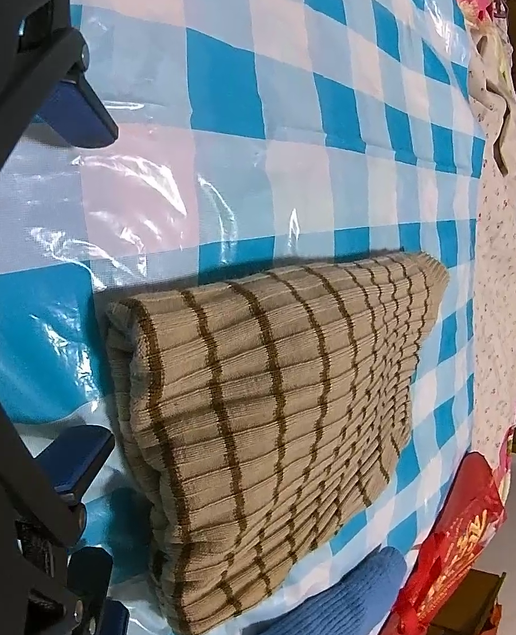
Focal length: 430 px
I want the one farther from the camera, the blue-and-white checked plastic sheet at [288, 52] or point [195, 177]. the blue-and-white checked plastic sheet at [288, 52]
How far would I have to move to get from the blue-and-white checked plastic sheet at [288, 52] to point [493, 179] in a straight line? 46.9 centimeters
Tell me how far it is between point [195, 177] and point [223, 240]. 3.6 centimeters
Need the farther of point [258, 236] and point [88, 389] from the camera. point [258, 236]
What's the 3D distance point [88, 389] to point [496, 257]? 75.0 centimeters
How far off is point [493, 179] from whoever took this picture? 55.8 centimeters
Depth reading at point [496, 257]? 69.6 centimeters
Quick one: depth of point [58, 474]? 10.1 centimeters
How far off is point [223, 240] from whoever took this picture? 21.4 centimeters
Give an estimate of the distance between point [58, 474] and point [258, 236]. 16.7 centimeters
